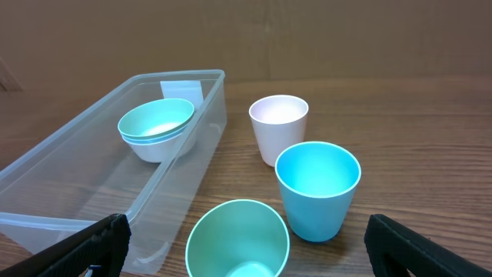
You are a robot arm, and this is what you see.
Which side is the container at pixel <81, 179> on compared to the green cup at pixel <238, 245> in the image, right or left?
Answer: Left
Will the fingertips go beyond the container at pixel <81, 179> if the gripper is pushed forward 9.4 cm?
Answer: No
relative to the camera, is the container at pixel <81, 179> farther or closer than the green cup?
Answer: Farther
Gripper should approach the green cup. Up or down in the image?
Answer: Down
